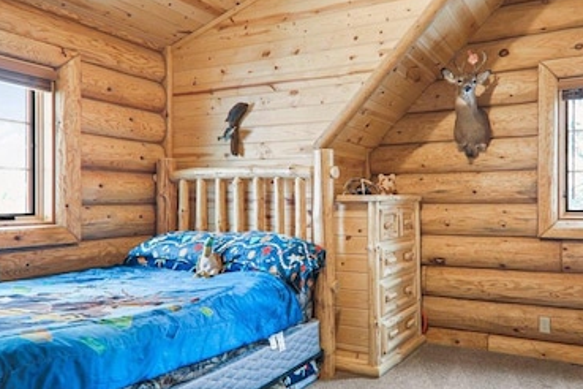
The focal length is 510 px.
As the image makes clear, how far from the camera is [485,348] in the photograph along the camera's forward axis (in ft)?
11.6

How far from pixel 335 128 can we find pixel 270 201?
29.6 inches

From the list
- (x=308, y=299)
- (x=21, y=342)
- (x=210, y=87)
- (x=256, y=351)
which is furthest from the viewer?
(x=210, y=87)

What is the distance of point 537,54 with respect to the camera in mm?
3341

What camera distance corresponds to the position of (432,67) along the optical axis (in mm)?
3563

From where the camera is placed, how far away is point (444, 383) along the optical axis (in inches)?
115

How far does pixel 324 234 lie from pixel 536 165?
5.13 feet

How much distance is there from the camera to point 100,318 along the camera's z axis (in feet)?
6.71

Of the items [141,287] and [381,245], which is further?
[381,245]

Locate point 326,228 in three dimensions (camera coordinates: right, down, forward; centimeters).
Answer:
(23, 22, 321)

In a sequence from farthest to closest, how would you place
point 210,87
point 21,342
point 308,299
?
point 210,87
point 308,299
point 21,342

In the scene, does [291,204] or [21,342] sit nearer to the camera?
[21,342]

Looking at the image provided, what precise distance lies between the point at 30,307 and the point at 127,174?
160cm

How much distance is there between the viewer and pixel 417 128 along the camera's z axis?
384cm

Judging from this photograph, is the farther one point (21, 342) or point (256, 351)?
point (256, 351)

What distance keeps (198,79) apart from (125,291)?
183 cm

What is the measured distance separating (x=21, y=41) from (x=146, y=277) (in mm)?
1545

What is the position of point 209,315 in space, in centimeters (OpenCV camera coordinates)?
(-36, 54, 232)

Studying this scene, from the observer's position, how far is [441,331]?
147 inches

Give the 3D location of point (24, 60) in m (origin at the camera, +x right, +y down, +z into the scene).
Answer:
(-1.55, -0.78, 3.17)

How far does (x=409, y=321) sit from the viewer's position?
358 cm

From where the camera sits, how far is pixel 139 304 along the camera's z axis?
230cm

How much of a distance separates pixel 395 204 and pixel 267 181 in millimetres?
921
